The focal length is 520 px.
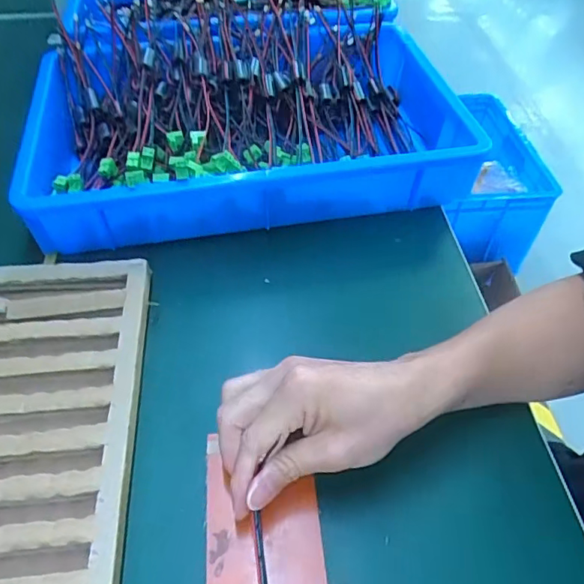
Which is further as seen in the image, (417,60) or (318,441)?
(417,60)

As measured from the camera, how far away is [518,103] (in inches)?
81.45

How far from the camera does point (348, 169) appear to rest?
1.529 feet

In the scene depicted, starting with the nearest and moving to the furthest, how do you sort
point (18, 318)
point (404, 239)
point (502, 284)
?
1. point (18, 318)
2. point (404, 239)
3. point (502, 284)

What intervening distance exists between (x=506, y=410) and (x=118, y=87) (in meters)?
0.549

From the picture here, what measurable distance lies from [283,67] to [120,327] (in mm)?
390

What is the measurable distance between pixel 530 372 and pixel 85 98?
559 millimetres

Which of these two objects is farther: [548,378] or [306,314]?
[306,314]

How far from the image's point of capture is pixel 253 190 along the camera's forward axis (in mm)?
472

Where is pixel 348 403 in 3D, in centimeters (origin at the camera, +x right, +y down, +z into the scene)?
(3.4, 6.6, 30.4)

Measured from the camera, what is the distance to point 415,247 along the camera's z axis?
0.505 m

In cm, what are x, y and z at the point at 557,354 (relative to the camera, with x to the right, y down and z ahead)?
(18.9, 4.5, 37.0)

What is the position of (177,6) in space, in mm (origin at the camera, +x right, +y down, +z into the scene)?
(-149, -372, 681)

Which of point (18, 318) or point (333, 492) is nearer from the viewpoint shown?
point (333, 492)

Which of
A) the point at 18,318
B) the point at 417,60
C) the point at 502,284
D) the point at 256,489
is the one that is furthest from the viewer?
the point at 502,284

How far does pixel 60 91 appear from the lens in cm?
61.1

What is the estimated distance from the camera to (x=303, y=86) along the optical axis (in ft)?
1.959

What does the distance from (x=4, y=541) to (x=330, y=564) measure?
0.199 meters

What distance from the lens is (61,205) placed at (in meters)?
0.449

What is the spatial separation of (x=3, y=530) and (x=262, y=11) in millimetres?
628

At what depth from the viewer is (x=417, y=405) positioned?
0.321 meters

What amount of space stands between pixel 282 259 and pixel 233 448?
8.35 inches

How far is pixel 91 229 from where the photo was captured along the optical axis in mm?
478
